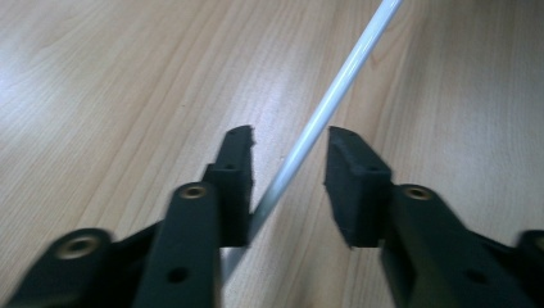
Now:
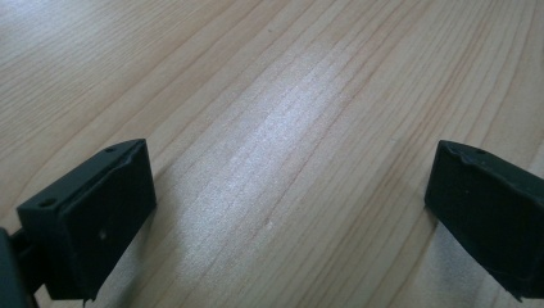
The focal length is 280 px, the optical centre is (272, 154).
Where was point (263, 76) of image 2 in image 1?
[187, 141]
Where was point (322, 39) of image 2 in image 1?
[221, 99]
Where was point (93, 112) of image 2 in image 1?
[81, 208]
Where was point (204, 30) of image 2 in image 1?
[138, 121]
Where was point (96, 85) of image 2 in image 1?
[77, 188]
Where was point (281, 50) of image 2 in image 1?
[195, 118]
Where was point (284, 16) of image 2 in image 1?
[190, 90]
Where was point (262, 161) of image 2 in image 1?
hidden
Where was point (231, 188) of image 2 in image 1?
hidden
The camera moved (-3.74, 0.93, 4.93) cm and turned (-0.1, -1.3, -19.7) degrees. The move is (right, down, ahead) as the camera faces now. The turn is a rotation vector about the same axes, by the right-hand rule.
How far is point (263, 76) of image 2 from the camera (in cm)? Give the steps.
In image 1: (187, 141)
Lens distortion: small
With the camera's turn undone = (187, 141) rotated by (0.1, 1.3, 19.7) degrees = (203, 114)
Shift in x = 203 - 263 = -60 px
Pixels from centre = 203 - 272 = -69 px
Depth = (focal length * move right - pixels from centre * move ahead) / shift = (280 * (-3.74) - (-69) * 4.93) / (-60) = (-1047.2 - (-340.17)) / (-60) = -707.03 / (-60) = 11.8 cm
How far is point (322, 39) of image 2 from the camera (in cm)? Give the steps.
In image 1: (221, 99)
Lens distortion: small
With the camera's turn undone = (221, 99) rotated by (0.1, 1.3, 19.7) degrees = (249, 86)
Shift in x = 249 - 322 = -73 px
Pixels from centre = 249 - 272 = -23 px
Depth = (focal length * move right - pixels from centre * move ahead) / shift = (280 * (-3.74) - (-23) * 4.93) / (-73) = (-1047.2 - (-113.39)) / (-73) = -933.81 / (-73) = 12.8 cm
